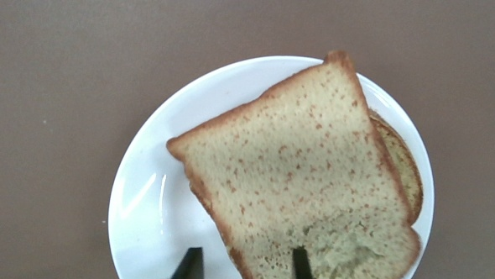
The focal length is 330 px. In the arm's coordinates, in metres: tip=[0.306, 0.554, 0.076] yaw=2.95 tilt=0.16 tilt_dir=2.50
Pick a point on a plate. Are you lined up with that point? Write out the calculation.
Plate: at (151, 198)
Going straight down, the gripper lands at: (245, 245)
Gap right in the picture ≈ -0.057 m
Gap up in the picture ≈ 0.020 m
Picture right, in the arm's axes = (cos(yaw), sin(yaw)) = (cos(2.95), sin(2.95)) = (-0.982, 0.190)
Picture up, in the arm's axes = (-sin(yaw), cos(yaw)) = (-0.190, -0.982)
Move = gap right × picture right + gap up × picture up = -0.057 × (-0.982, 0.190) + 0.020 × (-0.190, -0.982) = (0.052, -0.030) m
New position = tip + move = (0.306, 0.554) + (0.052, -0.030) = (0.358, 0.524) m
Length of the move = √(0.052² + (-0.030)²) = 0.060 m
Lined up (within 0.02 m)? 0.060 ≥ 0.02, so no
